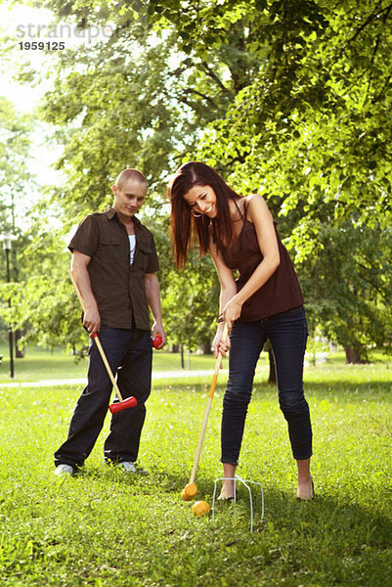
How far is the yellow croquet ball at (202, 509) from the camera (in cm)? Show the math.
Edges: (192, 509), (210, 509)
Actual span: about 9.4 cm
Span in pixels = 210 - 192 = 18 px
Focal length: about 750 px
Distance from the camera = focal length * actual span / span in pixels = 750 * 9.4 / 18 = 391.7 cm
